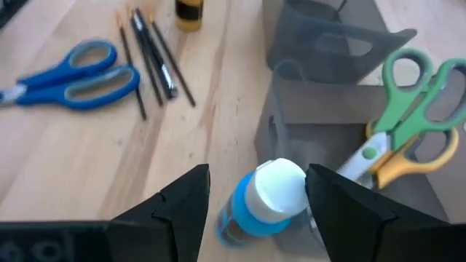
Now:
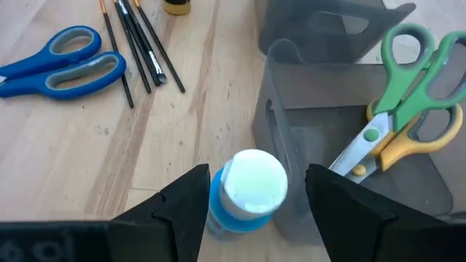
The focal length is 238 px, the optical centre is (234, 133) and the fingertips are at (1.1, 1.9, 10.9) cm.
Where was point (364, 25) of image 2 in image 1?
[367, 47]
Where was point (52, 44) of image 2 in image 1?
[71, 58]
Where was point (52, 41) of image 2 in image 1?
[71, 55]
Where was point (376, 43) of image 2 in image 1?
[378, 65]
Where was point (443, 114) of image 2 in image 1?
[439, 137]
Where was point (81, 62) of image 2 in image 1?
[97, 74]
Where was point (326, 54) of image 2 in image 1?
[330, 73]
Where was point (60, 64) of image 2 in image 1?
[77, 76]
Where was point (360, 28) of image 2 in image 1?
[364, 50]
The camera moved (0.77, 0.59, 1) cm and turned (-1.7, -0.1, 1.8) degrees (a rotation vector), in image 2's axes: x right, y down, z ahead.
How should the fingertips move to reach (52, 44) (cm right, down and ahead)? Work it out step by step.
In image 1: (71, 58)
Lens distortion: small
With the camera's turn undone = (71, 58) rotated by (1.7, 0.1, -1.8) degrees = (68, 55)
Parallax in x = 68 - 52 = 16 px
Pixels from centre = 68 - 234 = -166 px
Depth = (focal length × move right - pixels from centre × move ahead) / parallax = (238 × 0.77 - (-166) × 1) / 16 = (183.26 - (-166)) / 16 = 349.26 / 16 = 21.8 cm
Right of the camera ≈ -16.9 cm
Down from the camera ≈ -8.2 cm
From the fingertips = (right, down, depth) - fingertips = (-16.9, -8.2, 21.8) - (1.1, 1.9, 10.9) = (-18.0, -10.1, 10.9) cm
If I closed now, would that point be between the fingertips? no
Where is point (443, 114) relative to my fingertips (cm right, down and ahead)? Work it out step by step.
In image 1: (439, 137)
Lens distortion: small
With the camera's turn undone = (439, 137) rotated by (1.7, 0.1, -1.8) degrees = (440, 123)
Parallax in y = 123 - 114 = 9 px, too small to triangulate
Depth by eye ≈ 20.9 cm
Right of the camera ≈ 18.6 cm
Down from the camera ≈ -1.7 cm
From the fingertips = (right, down, depth) - fingertips = (18.6, -1.7, 20.9) - (1.1, 1.9, 10.9) = (17.5, -3.6, 10.0) cm
If I closed now, would that point be between the fingertips? no
